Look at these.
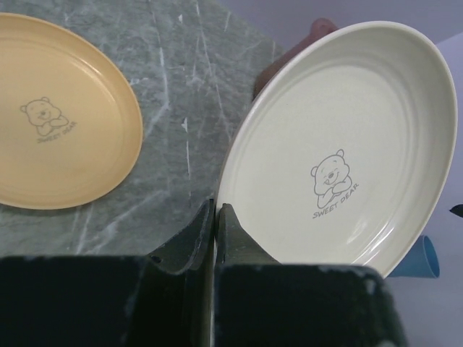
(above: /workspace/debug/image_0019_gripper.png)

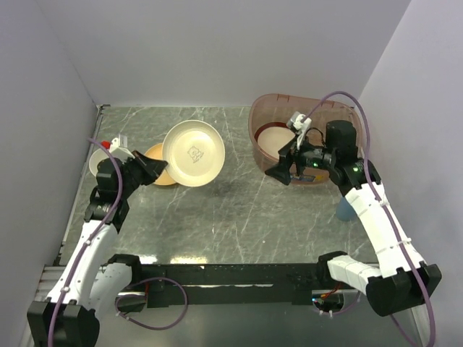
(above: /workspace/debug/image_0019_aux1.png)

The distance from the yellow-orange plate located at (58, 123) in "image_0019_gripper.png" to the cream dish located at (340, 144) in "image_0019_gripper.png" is 28.6 centimetres.
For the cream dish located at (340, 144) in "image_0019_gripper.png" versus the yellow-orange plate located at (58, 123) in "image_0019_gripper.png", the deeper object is the yellow-orange plate.
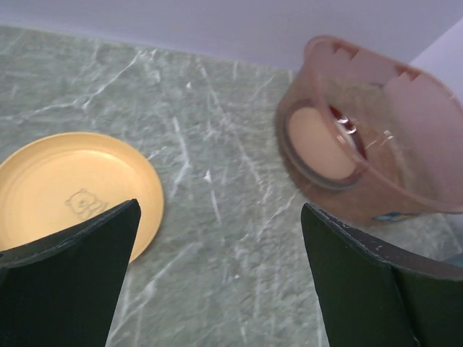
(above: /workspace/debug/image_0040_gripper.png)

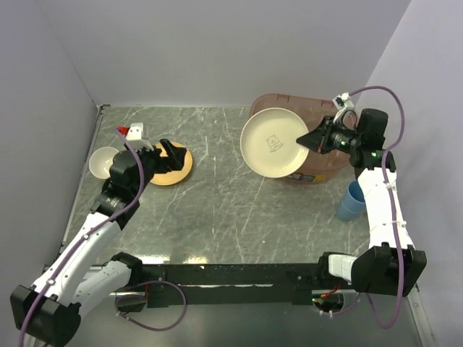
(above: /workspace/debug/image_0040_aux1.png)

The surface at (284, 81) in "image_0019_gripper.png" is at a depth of 13.8 centimetres.
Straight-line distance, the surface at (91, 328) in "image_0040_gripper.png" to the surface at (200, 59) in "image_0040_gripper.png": 57.4 centimetres.
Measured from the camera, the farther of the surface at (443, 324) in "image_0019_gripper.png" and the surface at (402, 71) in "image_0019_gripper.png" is the surface at (443, 324) in "image_0019_gripper.png".
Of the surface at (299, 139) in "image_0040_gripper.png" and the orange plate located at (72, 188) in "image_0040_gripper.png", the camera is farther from the surface at (299, 139) in "image_0040_gripper.png".
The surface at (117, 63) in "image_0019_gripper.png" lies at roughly 37.4 centimetres from the camera.
